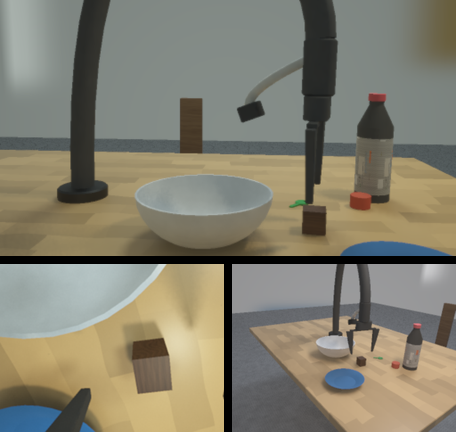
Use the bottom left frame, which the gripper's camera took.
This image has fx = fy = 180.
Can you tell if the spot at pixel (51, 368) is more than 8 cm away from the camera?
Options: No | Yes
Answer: Yes
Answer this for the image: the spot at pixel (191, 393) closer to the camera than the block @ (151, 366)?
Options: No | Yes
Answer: No
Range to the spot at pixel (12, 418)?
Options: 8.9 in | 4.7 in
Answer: 8.9 in
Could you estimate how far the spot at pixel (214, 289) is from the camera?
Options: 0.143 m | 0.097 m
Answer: 0.143 m
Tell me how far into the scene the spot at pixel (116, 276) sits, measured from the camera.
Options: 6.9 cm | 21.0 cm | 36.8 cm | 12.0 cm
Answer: 12.0 cm
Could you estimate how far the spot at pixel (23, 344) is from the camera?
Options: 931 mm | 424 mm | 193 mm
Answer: 193 mm
